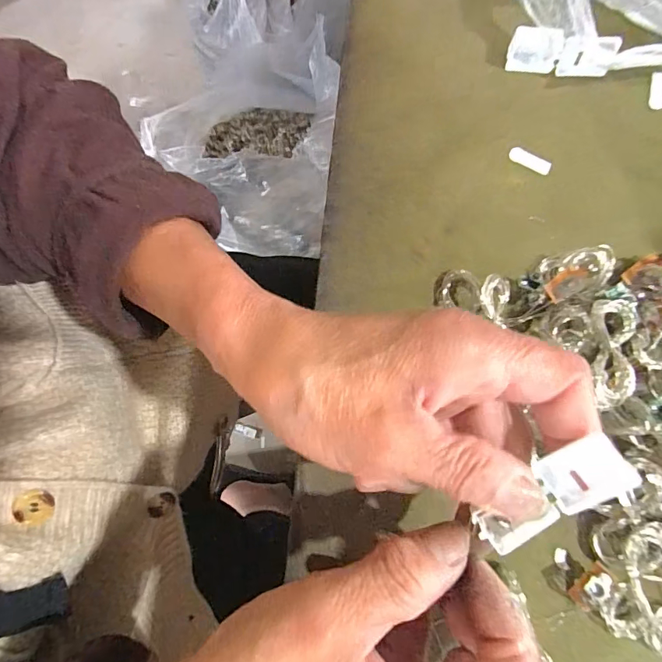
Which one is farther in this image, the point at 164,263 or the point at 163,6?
the point at 163,6

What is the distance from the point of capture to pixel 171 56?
1.08 metres

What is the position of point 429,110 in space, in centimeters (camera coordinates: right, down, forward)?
(5.4, -12.2, 24.2)

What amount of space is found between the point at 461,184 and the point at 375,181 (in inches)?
1.82

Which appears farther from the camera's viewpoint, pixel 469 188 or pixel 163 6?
pixel 163 6

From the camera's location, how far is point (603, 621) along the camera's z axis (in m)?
0.20

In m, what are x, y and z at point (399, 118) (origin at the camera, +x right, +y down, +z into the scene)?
(0.037, -0.116, 0.240)

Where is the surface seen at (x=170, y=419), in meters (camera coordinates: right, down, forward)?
(-0.123, 0.068, 0.334)

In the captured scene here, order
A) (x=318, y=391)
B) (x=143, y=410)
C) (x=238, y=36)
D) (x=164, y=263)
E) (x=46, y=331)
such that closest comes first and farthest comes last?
(x=318, y=391), (x=164, y=263), (x=46, y=331), (x=143, y=410), (x=238, y=36)

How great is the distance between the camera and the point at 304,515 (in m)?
0.20

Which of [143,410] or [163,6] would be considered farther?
[163,6]

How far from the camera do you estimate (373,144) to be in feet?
0.78

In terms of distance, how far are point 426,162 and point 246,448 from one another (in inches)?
29.70

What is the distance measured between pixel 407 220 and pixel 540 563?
0.18 m

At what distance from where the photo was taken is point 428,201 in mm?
233

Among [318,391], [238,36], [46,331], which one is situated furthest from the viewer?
[238,36]

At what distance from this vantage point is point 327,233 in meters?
0.23

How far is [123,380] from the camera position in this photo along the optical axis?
12.38 inches

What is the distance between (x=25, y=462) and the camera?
252 mm

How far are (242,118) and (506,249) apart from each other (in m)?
0.74

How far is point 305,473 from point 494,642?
0.329 ft

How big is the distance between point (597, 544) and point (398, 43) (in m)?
0.28

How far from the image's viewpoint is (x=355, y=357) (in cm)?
14.7
